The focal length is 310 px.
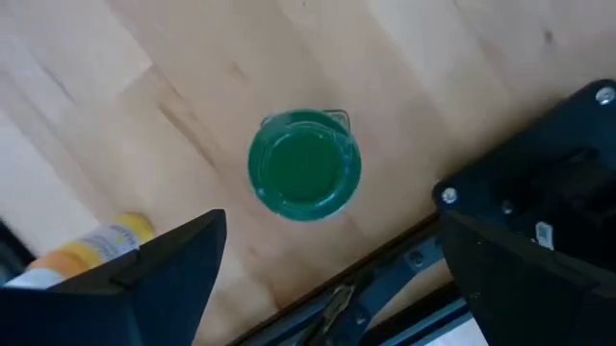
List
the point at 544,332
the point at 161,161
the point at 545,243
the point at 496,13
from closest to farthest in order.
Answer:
1. the point at 544,332
2. the point at 545,243
3. the point at 496,13
4. the point at 161,161

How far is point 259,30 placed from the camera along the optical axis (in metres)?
0.22

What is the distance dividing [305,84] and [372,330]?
197 millimetres

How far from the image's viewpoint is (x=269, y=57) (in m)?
0.22

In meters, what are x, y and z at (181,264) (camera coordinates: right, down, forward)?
(-0.030, 0.023, 0.076)

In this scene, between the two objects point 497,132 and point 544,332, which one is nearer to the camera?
point 544,332

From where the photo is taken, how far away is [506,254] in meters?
0.07

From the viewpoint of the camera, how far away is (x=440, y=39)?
0.688ft

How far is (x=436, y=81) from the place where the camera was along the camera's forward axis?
0.705 ft

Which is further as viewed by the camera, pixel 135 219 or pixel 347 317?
pixel 135 219

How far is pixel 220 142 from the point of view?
0.23 metres

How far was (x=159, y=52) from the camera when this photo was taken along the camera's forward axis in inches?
8.79

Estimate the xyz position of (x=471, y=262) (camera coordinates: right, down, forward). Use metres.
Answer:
(0.047, 0.026, 0.089)

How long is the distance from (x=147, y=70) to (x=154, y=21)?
0.112 ft

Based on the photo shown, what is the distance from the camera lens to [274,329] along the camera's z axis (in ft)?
0.80

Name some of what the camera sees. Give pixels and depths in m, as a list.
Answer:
- green-capped jar [303, 165]: 0.123 m

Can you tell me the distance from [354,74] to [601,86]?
0.483 ft

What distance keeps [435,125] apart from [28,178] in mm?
320
